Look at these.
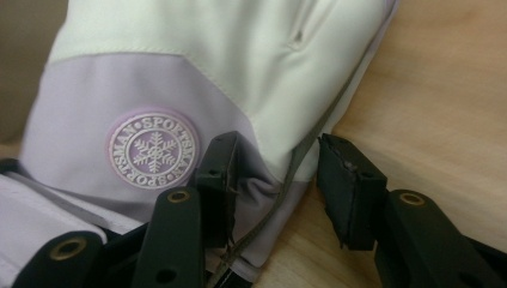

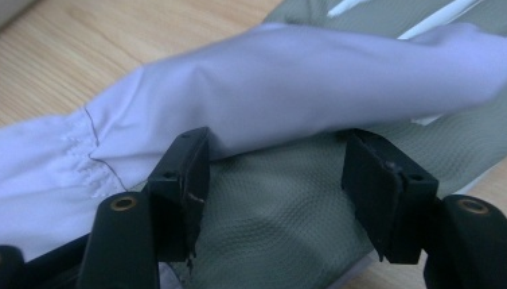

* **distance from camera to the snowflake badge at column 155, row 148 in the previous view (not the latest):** 0.093 meters.
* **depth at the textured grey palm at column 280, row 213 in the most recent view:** 0.097 meters.
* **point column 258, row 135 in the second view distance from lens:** 0.098 meters.
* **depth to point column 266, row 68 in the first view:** 0.097 meters.
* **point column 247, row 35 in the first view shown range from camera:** 0.098 meters.
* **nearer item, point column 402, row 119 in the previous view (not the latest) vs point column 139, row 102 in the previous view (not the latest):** Point column 139, row 102 in the previous view (not the latest).
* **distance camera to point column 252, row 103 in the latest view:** 0.094 meters.
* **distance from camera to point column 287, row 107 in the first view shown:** 0.096 meters.
